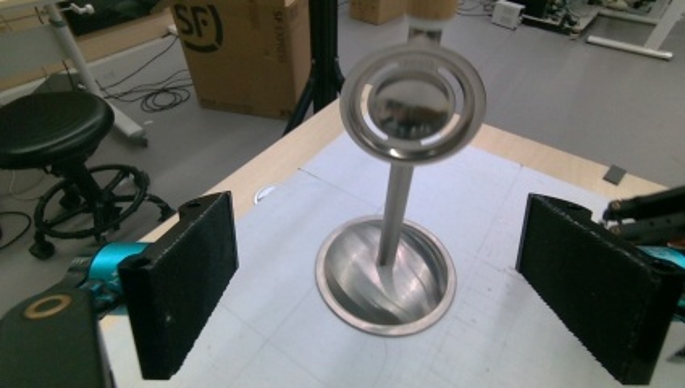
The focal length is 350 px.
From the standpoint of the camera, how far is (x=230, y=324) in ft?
1.071

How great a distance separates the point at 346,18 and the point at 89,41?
1.785 meters

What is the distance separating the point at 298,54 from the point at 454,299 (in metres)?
1.402

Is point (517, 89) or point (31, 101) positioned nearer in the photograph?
point (31, 101)

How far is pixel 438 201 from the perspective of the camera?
45.0 centimetres

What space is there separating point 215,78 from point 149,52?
0.974 meters

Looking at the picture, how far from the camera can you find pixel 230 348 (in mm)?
311

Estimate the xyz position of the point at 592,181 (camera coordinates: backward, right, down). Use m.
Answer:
(-0.509, 0.365, -0.018)

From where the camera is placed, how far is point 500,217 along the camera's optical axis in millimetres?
433

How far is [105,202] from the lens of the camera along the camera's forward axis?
1.139m

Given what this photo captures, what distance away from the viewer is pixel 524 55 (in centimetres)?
236.9

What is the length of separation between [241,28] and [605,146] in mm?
1735

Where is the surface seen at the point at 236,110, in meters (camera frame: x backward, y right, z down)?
(-1.742, -0.528, -0.415)

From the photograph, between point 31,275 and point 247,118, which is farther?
point 247,118

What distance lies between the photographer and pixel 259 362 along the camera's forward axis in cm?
30.3

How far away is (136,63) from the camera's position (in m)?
2.125

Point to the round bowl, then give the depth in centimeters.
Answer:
(412, 101), 21.1 centimeters

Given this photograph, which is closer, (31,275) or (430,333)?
(430,333)
